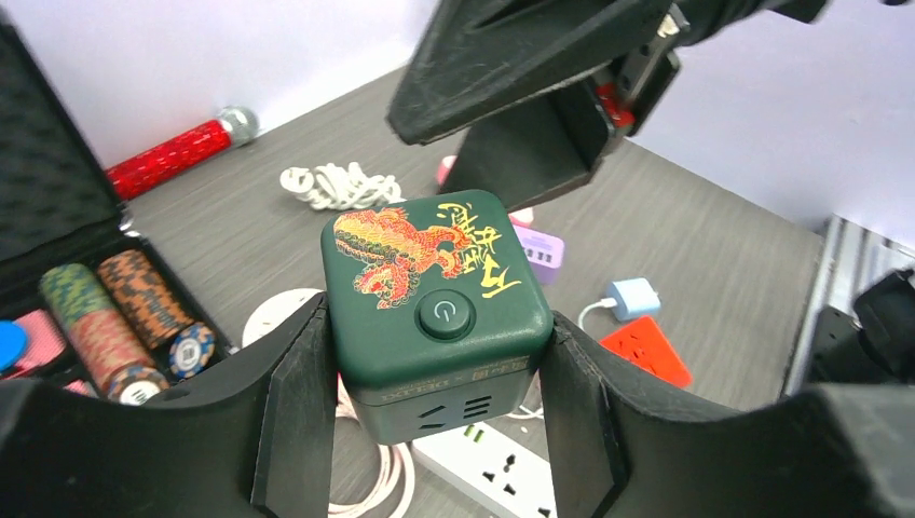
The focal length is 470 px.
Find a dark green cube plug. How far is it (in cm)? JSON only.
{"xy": [442, 317], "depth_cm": 11.3}
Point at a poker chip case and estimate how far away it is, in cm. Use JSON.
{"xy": [65, 215], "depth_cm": 43.9}
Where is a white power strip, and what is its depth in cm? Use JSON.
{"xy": [468, 453], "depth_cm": 37.8}
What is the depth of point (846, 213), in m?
0.685
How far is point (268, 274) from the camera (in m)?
0.502
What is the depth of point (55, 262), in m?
0.434
